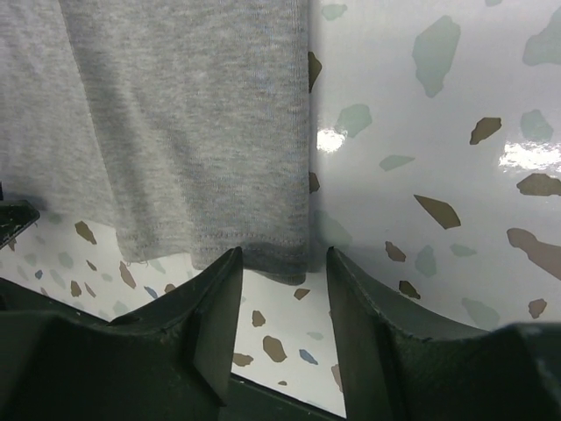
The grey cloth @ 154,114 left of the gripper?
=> Yes
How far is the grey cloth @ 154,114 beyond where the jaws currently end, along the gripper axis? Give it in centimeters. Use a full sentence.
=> The approach-axis offset between the TCP and the grey cloth @ 154,114 is 5.3 centimeters.
